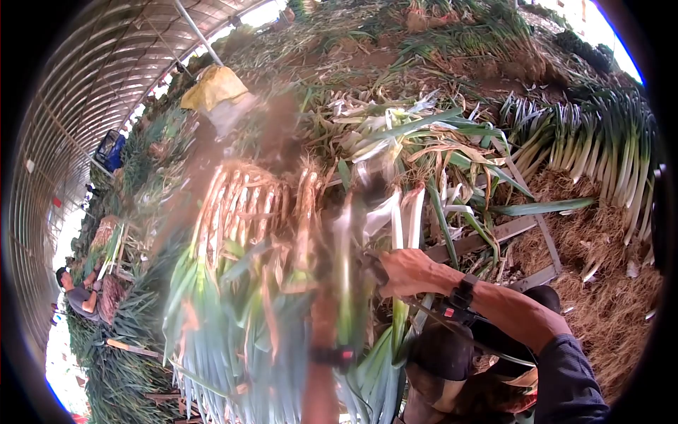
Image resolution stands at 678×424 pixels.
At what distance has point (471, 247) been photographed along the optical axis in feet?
1.623

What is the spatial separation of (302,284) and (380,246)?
21.2cm

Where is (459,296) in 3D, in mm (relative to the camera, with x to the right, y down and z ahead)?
(186, 116, 285)

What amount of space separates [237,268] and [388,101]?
1059 mm

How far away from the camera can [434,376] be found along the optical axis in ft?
0.930

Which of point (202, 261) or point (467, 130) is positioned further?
point (467, 130)

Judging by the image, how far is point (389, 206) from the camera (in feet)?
1.810

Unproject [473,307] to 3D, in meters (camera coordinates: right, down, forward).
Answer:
(0.205, 0.132, 0.266)

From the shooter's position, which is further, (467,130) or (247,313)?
(467,130)

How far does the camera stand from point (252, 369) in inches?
16.68

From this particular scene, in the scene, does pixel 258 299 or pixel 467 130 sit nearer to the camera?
pixel 258 299

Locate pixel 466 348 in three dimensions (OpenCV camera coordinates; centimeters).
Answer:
(22.5, 22.5, 28.6)

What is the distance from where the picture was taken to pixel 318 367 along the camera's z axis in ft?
1.084

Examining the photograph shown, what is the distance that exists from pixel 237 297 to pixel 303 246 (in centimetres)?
23.9

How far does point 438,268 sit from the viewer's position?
0.331m

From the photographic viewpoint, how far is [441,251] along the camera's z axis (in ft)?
1.739

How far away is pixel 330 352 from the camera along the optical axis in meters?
0.357

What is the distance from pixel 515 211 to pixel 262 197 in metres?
0.815

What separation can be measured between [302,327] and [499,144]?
0.842 metres

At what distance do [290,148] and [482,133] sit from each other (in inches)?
39.08

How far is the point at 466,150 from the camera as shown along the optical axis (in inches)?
20.97
